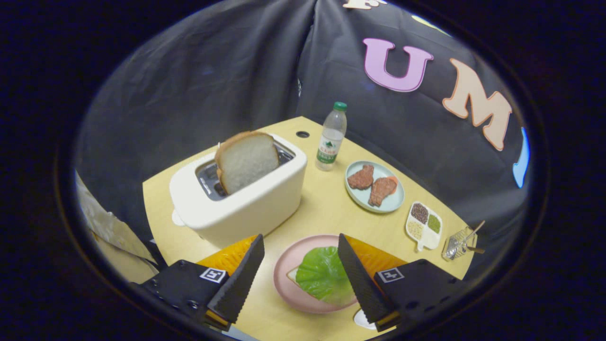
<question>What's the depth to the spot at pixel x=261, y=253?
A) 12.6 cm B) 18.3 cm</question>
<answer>A</answer>
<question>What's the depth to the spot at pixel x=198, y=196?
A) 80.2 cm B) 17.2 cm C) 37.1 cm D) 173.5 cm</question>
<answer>B</answer>
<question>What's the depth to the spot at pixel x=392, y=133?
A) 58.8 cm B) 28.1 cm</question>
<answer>A</answer>
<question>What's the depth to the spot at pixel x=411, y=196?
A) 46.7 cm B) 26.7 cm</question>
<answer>A</answer>
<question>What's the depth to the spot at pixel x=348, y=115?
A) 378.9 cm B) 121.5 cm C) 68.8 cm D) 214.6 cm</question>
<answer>C</answer>
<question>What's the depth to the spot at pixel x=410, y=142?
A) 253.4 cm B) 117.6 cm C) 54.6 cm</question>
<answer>C</answer>
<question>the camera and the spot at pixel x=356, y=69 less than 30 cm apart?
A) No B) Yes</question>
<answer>A</answer>
